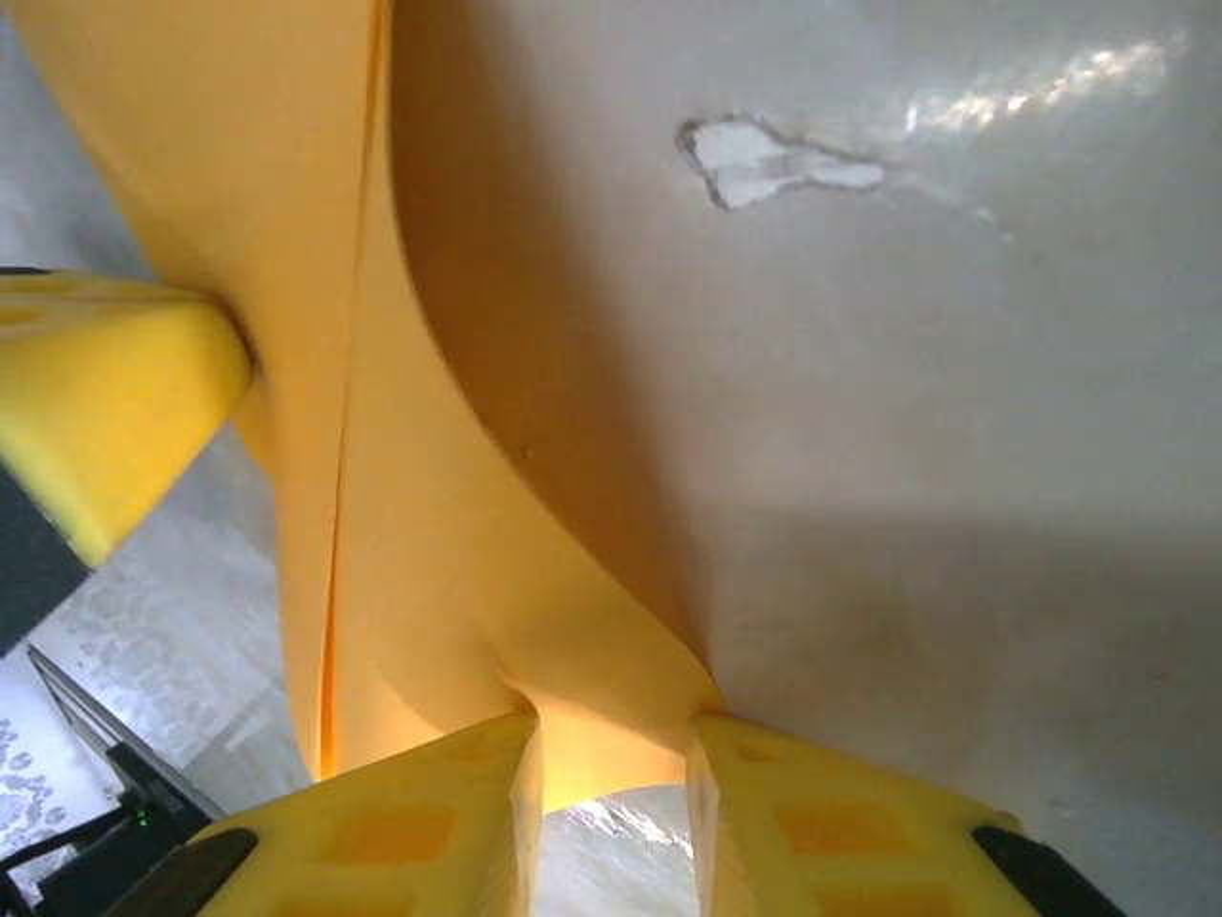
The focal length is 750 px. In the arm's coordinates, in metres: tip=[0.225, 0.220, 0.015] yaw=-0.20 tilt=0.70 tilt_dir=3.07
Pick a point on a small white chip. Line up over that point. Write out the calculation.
Small white chip: at (764, 161)
Going straight down, the gripper lands at: (628, 737)
Offset right in the image ≈ 0.010 m
Offset up in the image ≈ 0.068 m
Image right, in the arm's axes = (cos(yaw), sin(yaw)) = (cos(-0.20), sin(-0.20)) = (0.980, -0.199)
Image up, in the arm's axes = (-sin(yaw), cos(yaw)) = (0.199, 0.980)
Move = offset right × image right + offset up × image up = 0.010 × (0.980, -0.199) + 0.068 × (0.199, 0.980) = (0.023, 0.065) m
Goal = tip + move = (0.225, 0.220) + (0.023, 0.065) = (0.248, 0.285) m
Length of the move = √(0.023² + 0.065²) = 0.069 m
Lined up already (within 0.02 m)? 0.069 ≥ 0.02, so no
